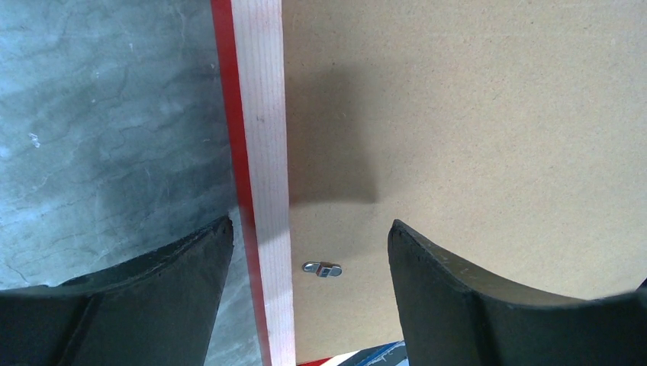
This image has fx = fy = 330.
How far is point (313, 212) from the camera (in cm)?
16.3
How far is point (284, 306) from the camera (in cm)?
18.5
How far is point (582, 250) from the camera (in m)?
0.261
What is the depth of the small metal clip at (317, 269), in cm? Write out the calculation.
Physical span ≈ 2.3 cm
Edge pixels: (303, 269), (342, 269)
Apparent span = 342 - 303 = 39 px
Distance from the camera = focal length × physical span / apparent span = 330 × 2.3 / 39 = 19.5 cm
